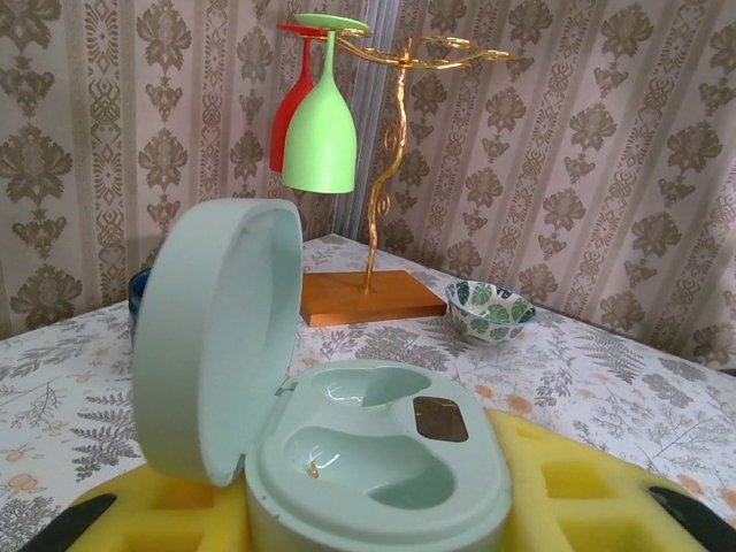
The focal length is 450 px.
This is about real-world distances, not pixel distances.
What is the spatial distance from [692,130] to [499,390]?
487 mm

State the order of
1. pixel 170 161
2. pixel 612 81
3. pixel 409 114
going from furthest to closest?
pixel 409 114, pixel 612 81, pixel 170 161

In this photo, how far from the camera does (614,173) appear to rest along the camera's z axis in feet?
2.296

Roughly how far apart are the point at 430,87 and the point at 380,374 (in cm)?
79.8

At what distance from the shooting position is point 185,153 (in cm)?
55.7

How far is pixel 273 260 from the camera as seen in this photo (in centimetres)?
9.2

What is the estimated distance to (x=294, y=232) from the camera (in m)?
0.092

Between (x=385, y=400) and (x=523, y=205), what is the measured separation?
2.441 feet

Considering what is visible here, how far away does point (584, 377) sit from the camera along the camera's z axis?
1.842 feet

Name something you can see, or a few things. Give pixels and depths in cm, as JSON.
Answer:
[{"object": "open mint case", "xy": [380, 449], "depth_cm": 7.0}]

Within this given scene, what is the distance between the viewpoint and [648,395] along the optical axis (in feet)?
1.799

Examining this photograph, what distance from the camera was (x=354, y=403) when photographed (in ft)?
0.309

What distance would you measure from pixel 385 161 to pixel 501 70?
0.261 meters

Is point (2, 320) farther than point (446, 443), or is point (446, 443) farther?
point (2, 320)

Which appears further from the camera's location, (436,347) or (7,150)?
(436,347)

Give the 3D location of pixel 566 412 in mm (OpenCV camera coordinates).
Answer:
(212, 148, 485)

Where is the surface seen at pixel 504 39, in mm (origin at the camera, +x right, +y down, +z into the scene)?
(216, -387, 726)

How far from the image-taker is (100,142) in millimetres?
459
